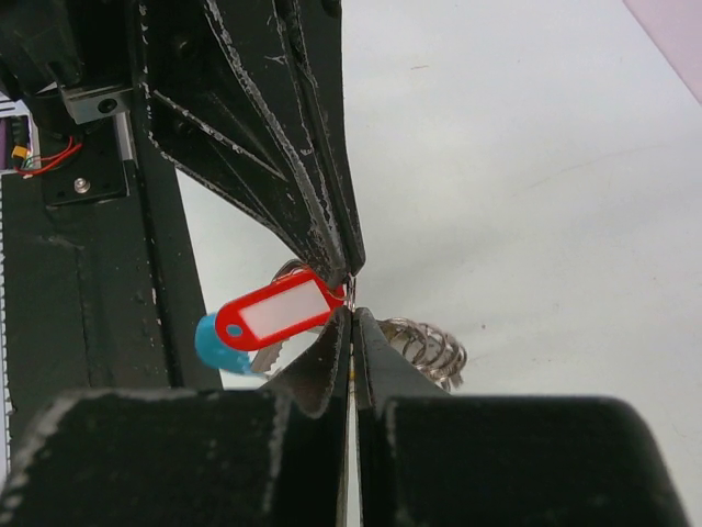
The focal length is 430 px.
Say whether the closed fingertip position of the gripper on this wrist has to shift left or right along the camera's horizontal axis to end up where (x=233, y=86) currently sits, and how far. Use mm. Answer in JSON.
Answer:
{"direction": "left", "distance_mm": 36}

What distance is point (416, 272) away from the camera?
430 millimetres

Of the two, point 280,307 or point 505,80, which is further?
point 505,80

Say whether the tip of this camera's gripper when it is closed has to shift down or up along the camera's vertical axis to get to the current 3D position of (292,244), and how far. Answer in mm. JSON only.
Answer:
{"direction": "up", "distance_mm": 24}

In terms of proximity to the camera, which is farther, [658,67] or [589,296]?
[658,67]

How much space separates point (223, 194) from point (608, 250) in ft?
1.518

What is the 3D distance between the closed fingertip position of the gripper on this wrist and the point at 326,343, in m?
0.044

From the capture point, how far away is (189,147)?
0.149 meters

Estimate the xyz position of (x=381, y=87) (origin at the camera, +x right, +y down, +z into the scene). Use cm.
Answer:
(3.1, -21.8, 52.1)

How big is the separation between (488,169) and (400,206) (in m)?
0.123

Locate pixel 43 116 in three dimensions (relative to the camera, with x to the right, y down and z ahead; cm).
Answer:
(-28.7, -13.7, 39.0)

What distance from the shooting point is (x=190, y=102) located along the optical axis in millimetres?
133

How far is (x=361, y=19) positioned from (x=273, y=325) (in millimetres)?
534

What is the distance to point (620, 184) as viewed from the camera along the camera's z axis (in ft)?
1.696

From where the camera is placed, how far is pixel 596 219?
0.491 m

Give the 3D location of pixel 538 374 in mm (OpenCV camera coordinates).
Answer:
(173, 104, 406)

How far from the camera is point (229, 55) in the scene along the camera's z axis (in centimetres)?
10.7

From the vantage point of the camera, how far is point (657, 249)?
486 millimetres

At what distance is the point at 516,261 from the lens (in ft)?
1.486

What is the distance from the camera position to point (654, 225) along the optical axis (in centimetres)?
49.9

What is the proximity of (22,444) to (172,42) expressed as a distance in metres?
0.346

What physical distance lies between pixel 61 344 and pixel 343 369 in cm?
35.9

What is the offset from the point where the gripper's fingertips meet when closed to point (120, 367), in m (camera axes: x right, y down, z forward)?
(-0.195, 0.067, 0.204)

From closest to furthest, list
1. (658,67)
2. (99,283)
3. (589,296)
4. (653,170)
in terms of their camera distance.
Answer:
(99,283), (589,296), (653,170), (658,67)

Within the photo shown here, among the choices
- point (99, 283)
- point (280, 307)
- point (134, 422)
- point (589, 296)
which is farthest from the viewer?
point (589, 296)

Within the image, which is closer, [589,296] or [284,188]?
[284,188]

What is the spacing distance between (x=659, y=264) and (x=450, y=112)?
0.973 ft
